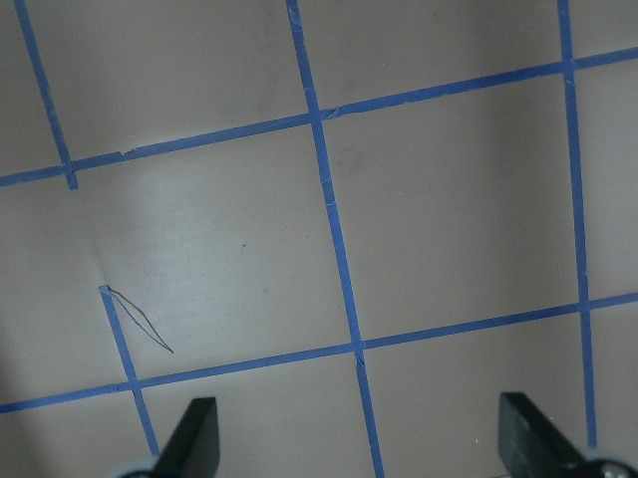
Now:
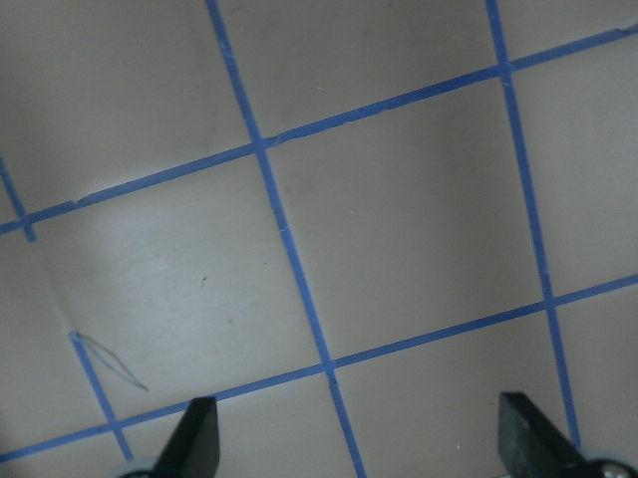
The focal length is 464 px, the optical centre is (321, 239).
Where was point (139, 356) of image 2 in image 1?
[168, 317]
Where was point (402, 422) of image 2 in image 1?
[423, 410]
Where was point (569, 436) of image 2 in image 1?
[585, 437]
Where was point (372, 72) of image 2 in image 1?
[438, 54]
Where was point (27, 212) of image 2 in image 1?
[72, 159]
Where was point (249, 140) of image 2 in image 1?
[306, 110]
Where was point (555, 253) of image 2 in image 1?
[596, 255]
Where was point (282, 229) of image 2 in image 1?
[328, 203]
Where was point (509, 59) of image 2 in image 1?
[574, 57]
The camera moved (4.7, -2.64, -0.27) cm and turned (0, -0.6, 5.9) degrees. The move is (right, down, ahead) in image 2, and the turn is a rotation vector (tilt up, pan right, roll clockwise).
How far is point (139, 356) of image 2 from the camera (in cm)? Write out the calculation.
Match in image 1: (168, 317)
Lens distortion: small
Corrected for the turn = (168, 317) rotated by (0, 0.6, -5.9) degrees = (182, 332)
Parallax in x = 182 - 139 = 43 px
Pixels from centre = 182 - 321 = -139 px
Depth = (focal length × move right - pixels from centre × move ahead) / parallax = (464 × 4.7 - (-139) × (-0.27)) / 43 = (2180.8 - 37.53) / 43 = 2143.27 / 43 = 49.8 cm
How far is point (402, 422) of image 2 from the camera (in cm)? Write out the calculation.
Match in image 1: (423, 410)
Lens distortion: small
Corrected for the turn = (423, 410) rotated by (0, 0.6, -5.9) degrees = (445, 399)
Parallax in x = 445 - 402 = 43 px
Pixels from centre = 445 - 321 = 124 px
Depth = (focal length × move right - pixels from centre × move ahead) / parallax = (464 × 4.7 - 124 × (-0.27)) / 43 = (2180.8 - (-33.48)) / 43 = 2214.28 / 43 = 51.5 cm
